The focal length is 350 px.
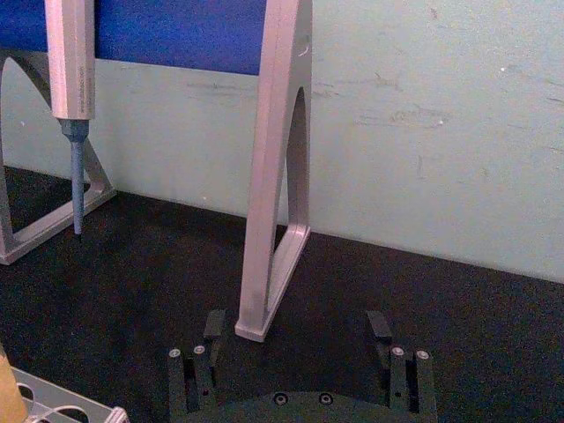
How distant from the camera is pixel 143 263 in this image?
0.37 m

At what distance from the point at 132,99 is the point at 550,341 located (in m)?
0.51

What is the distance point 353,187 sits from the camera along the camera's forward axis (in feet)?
1.28

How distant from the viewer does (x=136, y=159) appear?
0.47 meters

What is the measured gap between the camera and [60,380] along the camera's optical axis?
257mm

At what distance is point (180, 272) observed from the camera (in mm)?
361

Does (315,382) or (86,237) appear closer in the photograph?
(315,382)

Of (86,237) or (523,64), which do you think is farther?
(86,237)

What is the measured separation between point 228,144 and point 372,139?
0.553ft

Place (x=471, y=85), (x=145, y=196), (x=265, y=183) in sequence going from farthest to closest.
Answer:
1. (x=145, y=196)
2. (x=471, y=85)
3. (x=265, y=183)

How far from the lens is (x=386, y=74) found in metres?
0.33

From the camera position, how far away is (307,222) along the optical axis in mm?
401

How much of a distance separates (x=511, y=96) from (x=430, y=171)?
0.09 m

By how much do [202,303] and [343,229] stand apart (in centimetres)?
18.7

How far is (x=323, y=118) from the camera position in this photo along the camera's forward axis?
36.4 centimetres

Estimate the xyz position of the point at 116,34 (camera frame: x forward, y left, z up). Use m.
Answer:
(0.255, 0.121, 0.131)

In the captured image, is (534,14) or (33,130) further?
(33,130)

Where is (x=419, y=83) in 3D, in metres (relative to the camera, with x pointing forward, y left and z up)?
(0.323, -0.131, 0.120)

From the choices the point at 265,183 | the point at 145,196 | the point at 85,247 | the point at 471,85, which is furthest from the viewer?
the point at 145,196

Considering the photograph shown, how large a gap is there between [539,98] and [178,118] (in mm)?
371

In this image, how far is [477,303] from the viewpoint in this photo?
337mm

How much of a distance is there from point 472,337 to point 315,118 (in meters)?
0.26

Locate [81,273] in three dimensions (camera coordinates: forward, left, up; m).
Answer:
(0.353, 0.203, -0.063)
